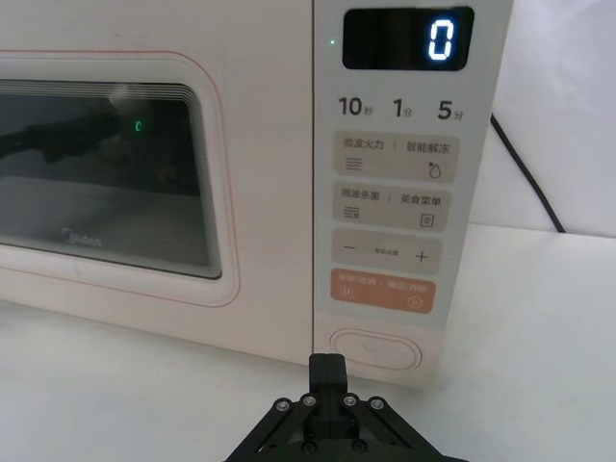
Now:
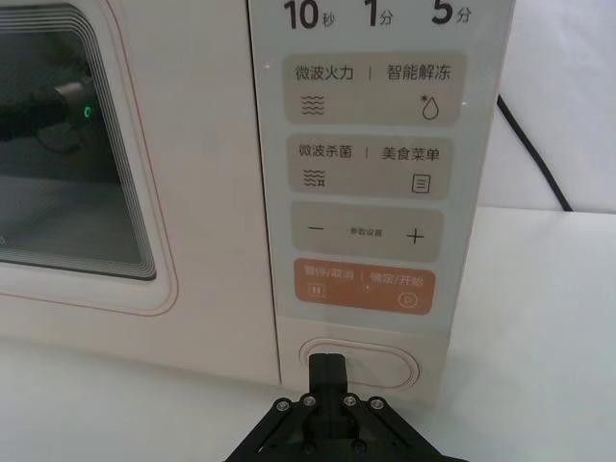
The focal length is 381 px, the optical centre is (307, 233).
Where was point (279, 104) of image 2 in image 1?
[330, 161]
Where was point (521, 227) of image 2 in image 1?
[517, 245]
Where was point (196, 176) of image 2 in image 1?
[264, 206]
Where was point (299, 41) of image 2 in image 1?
[347, 122]
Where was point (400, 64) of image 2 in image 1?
[416, 141]
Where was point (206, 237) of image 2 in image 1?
[266, 249]
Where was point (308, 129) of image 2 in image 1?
[349, 179]
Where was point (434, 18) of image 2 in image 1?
[439, 115]
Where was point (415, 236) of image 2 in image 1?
[421, 256]
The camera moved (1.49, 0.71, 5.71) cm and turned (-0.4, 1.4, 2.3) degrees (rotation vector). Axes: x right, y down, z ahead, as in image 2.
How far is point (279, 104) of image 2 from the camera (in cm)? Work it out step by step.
Same point in image 1: (330, 161)
Lens distortion: small
Without the rotation = (330, 161) rotated by (0.4, -1.4, -2.3) degrees = (318, 158)
Shift in y = 158 - 104 = 54 px
Pixels from centre = 158 - 233 = -75 px
Depth = (focal length × move down - pixels from centre × move ahead) / shift = (381 × 0.71 - (-75) × 5.71) / 54 = (270.51 - (-428.25)) / 54 = 698.76 / 54 = 12.9 cm
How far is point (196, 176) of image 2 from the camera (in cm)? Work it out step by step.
Same point in image 1: (264, 206)
Lens distortion: small
Without the rotation = (264, 206) rotated by (0.4, -1.4, -2.3) degrees = (253, 205)
Shift in x = 253 - 196 = 57 px
Pixels from centre = 253 - 307 = -54 px
Depth = (focal length × move right - pixels from centre × move ahead) / shift = (381 × 1.49 - (-54) × 5.71) / 57 = (567.69 - (-308.34)) / 57 = 876.03 / 57 = 15.4 cm
